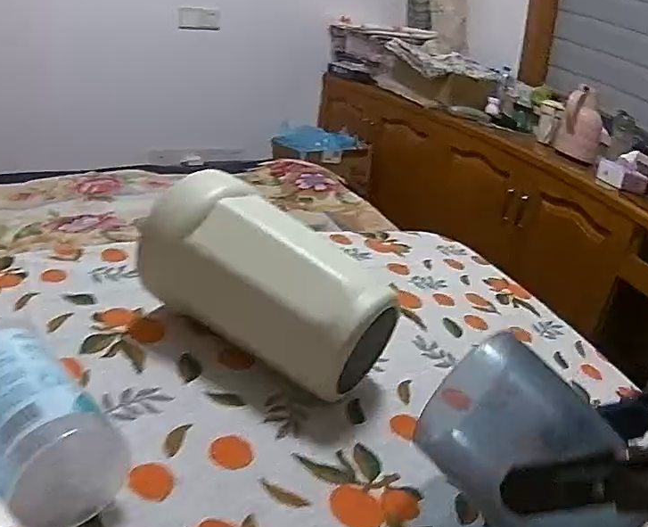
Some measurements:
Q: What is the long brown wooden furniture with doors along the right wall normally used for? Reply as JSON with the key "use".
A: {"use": "storing things"}
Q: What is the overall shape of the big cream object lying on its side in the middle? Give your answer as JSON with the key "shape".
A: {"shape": "roughly cylindrical"}
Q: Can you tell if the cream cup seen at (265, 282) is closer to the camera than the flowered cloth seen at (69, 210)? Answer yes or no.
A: Yes
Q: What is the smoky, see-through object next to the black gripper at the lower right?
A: A translucent plastic cup
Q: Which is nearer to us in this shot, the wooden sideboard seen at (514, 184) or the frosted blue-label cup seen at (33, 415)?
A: Pretty sure it's the frosted blue-label cup.
